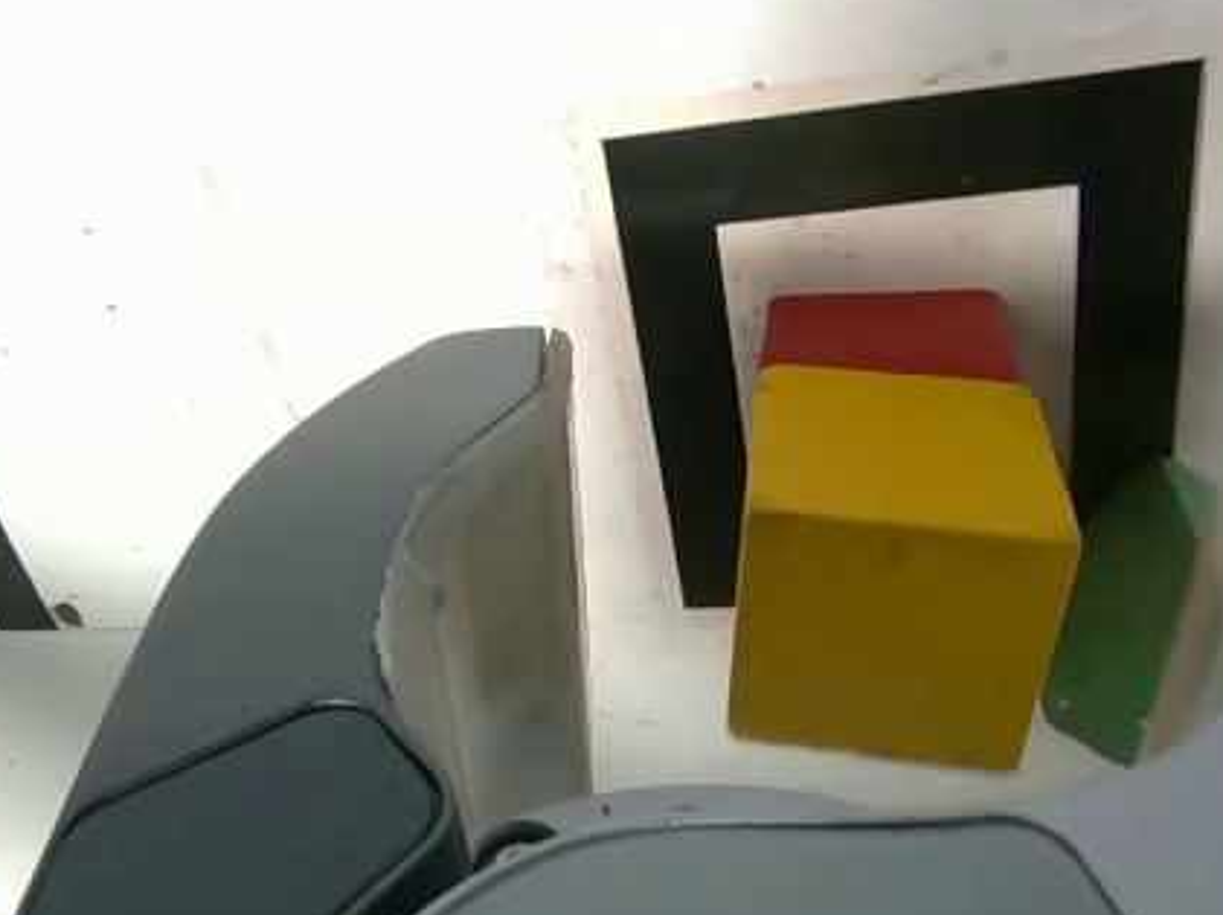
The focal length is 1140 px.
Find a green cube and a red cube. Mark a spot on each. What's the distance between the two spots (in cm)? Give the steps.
Green cube: at (1125, 608), depth ≈ 19.6 cm
Red cube: at (887, 329), depth ≈ 19.1 cm
Offset across the image ≈ 6.4 cm
Depth offset = 19.6 - 19.1 = 0.5 cm
Distance = √(offset across the image² + depth offset²) = √(6.4² + 0.5²) = 6.4 cm
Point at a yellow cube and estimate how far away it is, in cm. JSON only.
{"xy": [901, 564], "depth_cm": 14.1}
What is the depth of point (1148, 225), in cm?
19.1
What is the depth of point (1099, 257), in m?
0.20
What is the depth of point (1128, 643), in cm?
19.1
